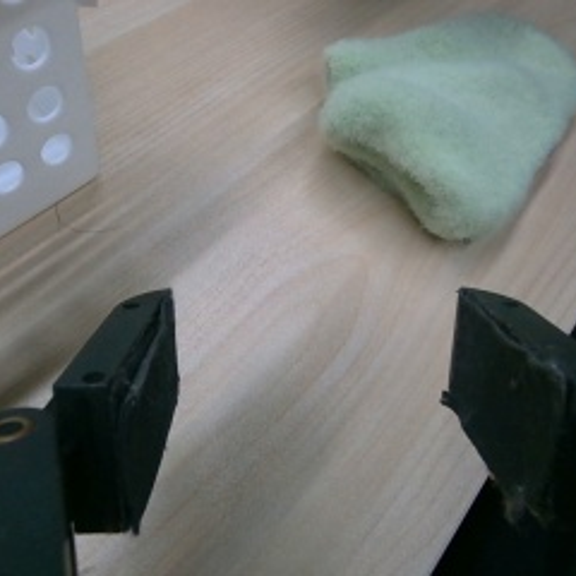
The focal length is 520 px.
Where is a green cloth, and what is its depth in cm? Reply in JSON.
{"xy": [454, 99], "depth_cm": 16.3}
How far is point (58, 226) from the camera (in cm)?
15.0
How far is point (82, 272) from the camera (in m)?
0.143
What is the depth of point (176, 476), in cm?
11.9
